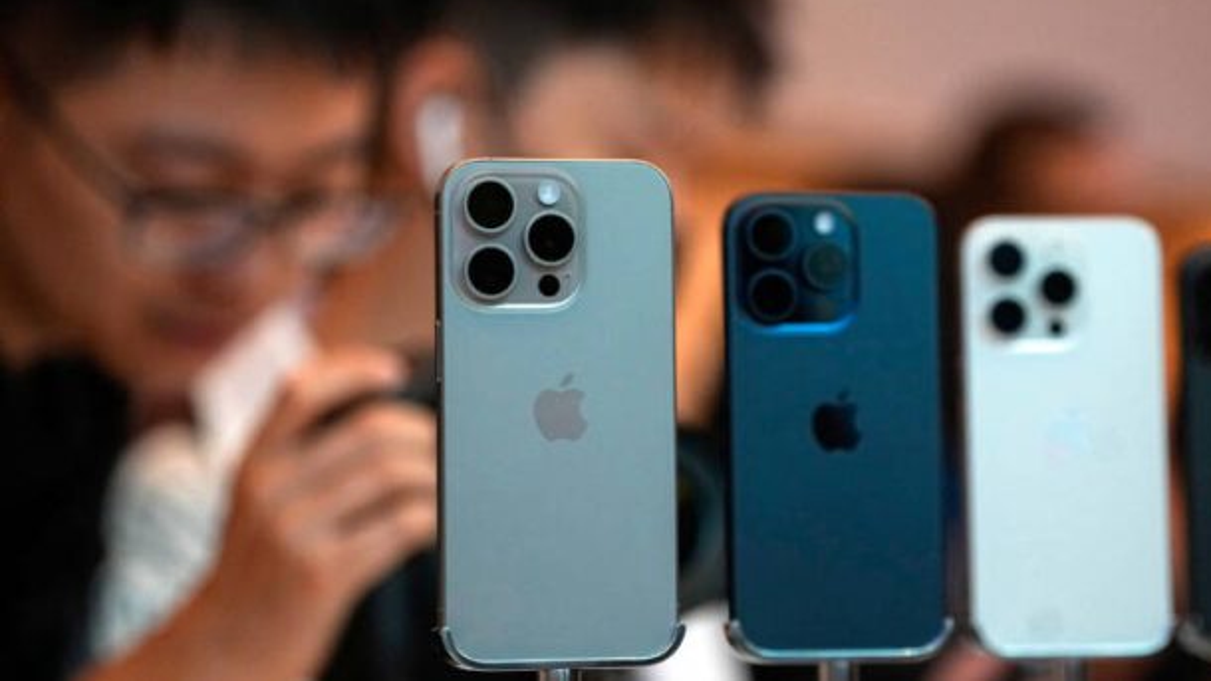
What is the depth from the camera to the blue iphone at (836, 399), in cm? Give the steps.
Opposite edges: (833, 193), (839, 660)
Physical size parallel to the image plane ≈ 14.6 cm
Size in the image = sqrt((839 - 833)^2 + (660 - 193)^2) = 467 px
Focal length ≈ 3220 px
Distance = focal length * physical size / size in the image = 3220 * 14.6 / 467 = 100.7 cm
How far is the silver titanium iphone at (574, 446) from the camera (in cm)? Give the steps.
Opposite edges: (555, 161), (562, 671)
Physical size parallel to the image plane ≈ 15.4 cm
Size in the image = sqrt((562 - 555)^2 + (671 - 161)^2) = 510 px
Distance = focal length * physical size / size in the image = 3220 * 15.4 / 510 = 97.2 cm
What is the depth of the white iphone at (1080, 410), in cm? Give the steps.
Opposite edges: (1061, 215), (1075, 661)
Physical size parallel to the image plane ≈ 14.4 cm
Size in the image = sqrt((1075 - 1061)^2 + (661 - 215)^2) = 446 px
Distance = focal length * physical size / size in the image = 3220 * 14.4 / 446 = 104.0 cm
